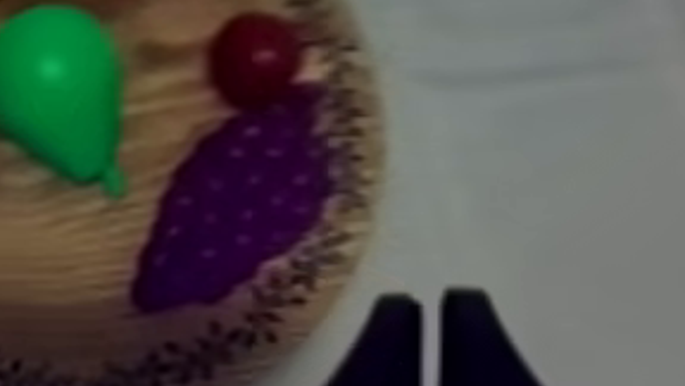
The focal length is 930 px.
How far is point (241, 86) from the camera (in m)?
0.43
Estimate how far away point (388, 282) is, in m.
0.46
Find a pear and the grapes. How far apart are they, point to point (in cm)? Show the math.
Pear: pixel (55, 91), depth ≈ 37.2 cm
Grapes: pixel (231, 206), depth ≈ 38.9 cm
Offset in the image plane ≈ 9.1 cm
Depth offset = 38.9 − 37.2 = 1.7 cm
Total distance = √(offset in the image plane² + depth offset²) = √(9.1² + 1.7²) = 9.3 cm
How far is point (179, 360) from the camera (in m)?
0.38
